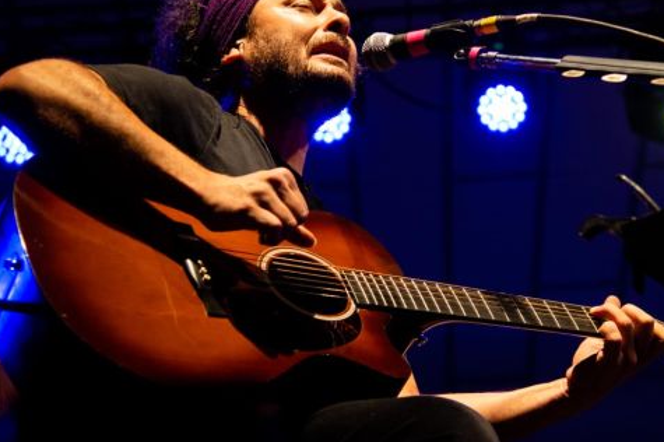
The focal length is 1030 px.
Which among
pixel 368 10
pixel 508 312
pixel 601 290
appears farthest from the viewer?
pixel 601 290

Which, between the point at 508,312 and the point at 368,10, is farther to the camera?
the point at 368,10

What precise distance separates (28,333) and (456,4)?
19.5 feet

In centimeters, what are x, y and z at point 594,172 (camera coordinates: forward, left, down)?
(954, -239, -44)

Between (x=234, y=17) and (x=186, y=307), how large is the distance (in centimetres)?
154

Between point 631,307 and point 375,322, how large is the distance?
85 centimetres

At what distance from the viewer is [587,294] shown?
10586 millimetres

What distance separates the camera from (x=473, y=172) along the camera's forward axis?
9471 millimetres

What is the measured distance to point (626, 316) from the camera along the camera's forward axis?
3004mm

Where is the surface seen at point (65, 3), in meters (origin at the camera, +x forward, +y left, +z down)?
(8.06, 2.11, -1.72)

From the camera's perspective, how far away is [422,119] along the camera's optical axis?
9.11 metres

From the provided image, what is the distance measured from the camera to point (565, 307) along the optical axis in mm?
3108

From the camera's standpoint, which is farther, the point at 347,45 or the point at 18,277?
the point at 347,45

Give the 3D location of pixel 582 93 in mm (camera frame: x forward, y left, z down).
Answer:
(8872, -2125, -1089)

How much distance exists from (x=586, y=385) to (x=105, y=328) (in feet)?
4.91

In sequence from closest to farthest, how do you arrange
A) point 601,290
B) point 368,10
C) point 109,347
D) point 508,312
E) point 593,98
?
point 109,347 → point 508,312 → point 368,10 → point 593,98 → point 601,290

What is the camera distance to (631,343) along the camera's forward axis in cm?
300

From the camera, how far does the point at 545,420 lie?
302 centimetres

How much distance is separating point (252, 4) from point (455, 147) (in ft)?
19.4

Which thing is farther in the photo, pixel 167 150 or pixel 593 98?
pixel 593 98

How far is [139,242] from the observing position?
7.64ft

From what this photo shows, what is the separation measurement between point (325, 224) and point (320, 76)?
1.78 feet

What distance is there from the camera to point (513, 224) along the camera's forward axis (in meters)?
9.89
